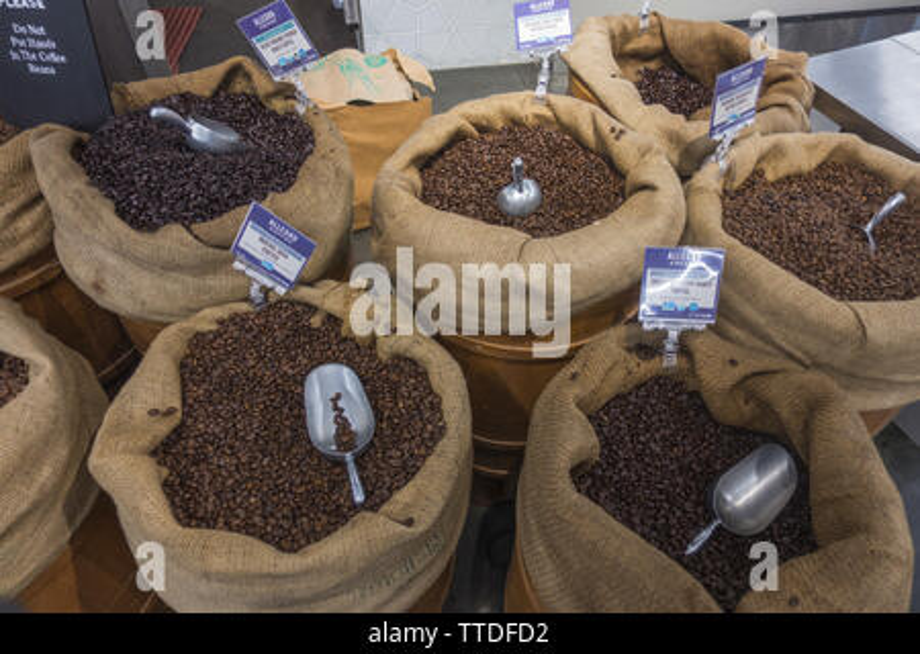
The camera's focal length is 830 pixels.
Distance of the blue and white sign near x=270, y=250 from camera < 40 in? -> No.
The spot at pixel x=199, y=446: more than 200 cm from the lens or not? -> No.
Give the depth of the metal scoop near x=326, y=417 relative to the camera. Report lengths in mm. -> The metal scoop near x=326, y=417 sits about 1233 mm away.
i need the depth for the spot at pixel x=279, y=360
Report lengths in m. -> About 1.365 m from the camera.
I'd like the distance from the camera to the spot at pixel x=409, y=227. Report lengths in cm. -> Estimated at 140.5 cm.
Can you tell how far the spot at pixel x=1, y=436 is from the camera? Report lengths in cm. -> Roughly 119.1 cm from the viewpoint.
